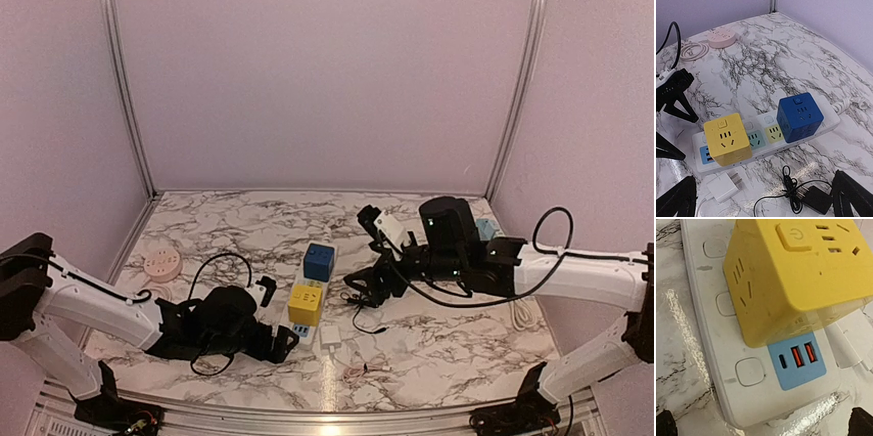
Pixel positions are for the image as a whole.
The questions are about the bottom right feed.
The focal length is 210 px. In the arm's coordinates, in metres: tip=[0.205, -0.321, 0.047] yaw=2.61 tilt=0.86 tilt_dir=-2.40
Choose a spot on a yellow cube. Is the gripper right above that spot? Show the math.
Yellow cube: at (805, 269)
Spot straight below the gripper: (756, 421)
Gap right in the image ≈ 0.002 m
Gap up in the image ≈ 0.057 m
Image right, in the arm's axes = (cos(yaw), sin(yaw)) = (cos(2.61), sin(2.61)) = (-0.862, 0.507)
Image up, in the arm's axes = (-sin(yaw), cos(yaw)) = (-0.507, -0.862)
Move = gap right × image right + gap up × image up = 0.002 × (-0.862, 0.507) + 0.057 × (-0.507, -0.862) = (-0.031, -0.048) m
Goal = tip + move = (0.205, -0.321) + (-0.031, -0.048) = (0.174, -0.369) m
Length of the move = √((-0.031)² + (-0.048)²) = 0.057 m
Lined up (within 0.02 m)? 0.057 ≥ 0.02, so no
